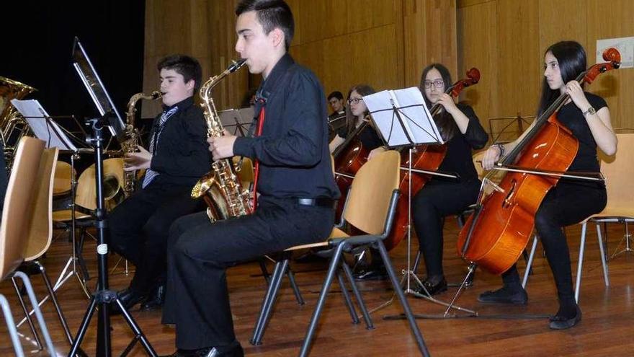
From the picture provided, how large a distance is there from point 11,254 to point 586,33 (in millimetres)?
5823

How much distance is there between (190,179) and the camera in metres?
3.95

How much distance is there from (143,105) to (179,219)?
7.42 m

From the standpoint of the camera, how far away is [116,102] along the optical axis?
31.4ft

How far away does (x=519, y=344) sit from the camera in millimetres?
3039

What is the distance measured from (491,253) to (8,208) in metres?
2.03

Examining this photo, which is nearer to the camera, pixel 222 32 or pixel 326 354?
pixel 326 354

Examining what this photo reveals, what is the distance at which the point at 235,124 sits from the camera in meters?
4.82

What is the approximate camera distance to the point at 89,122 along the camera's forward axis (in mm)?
2541

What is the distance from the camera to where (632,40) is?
6438 millimetres

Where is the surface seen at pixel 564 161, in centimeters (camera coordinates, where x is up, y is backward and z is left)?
(7, -329, -103)

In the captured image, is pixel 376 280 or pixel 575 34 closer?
pixel 376 280

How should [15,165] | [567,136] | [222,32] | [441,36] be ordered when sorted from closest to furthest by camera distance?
[15,165]
[567,136]
[441,36]
[222,32]

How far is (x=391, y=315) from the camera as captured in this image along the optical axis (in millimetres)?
3594

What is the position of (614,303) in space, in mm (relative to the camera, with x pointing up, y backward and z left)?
(-586, -3715, -1398)

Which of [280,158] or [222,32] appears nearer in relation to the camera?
[280,158]

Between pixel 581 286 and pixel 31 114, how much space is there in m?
3.02

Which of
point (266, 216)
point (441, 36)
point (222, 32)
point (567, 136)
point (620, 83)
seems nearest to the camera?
point (266, 216)

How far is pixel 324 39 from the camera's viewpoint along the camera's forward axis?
9.76 metres

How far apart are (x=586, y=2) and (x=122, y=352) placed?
5441 mm

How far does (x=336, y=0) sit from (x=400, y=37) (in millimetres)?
1384

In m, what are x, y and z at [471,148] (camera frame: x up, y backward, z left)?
(0.16, -4.25, -0.83)

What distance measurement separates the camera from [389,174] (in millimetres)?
2838
